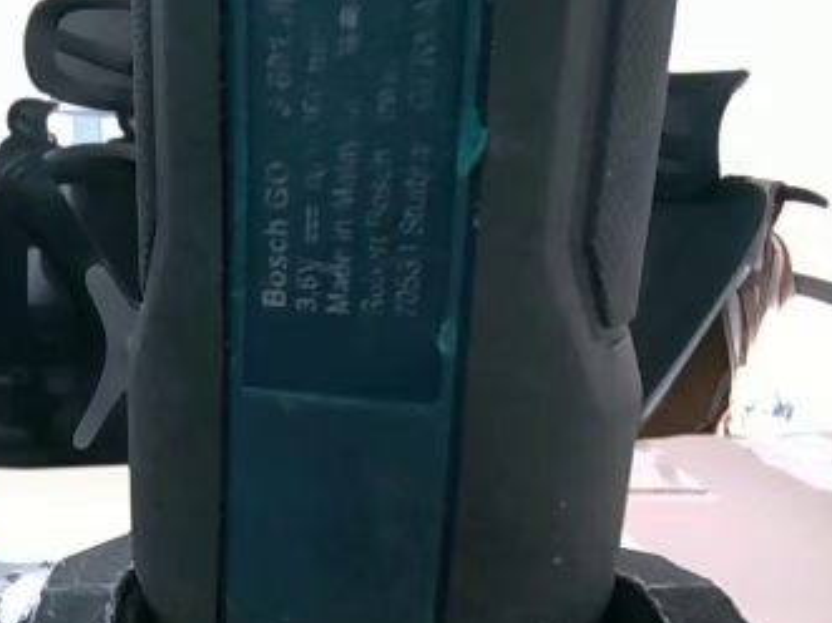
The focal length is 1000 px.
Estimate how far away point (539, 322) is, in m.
0.062
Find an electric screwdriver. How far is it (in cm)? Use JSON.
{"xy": [403, 61], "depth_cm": 5.8}
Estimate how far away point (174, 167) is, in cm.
6.3
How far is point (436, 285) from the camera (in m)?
0.061
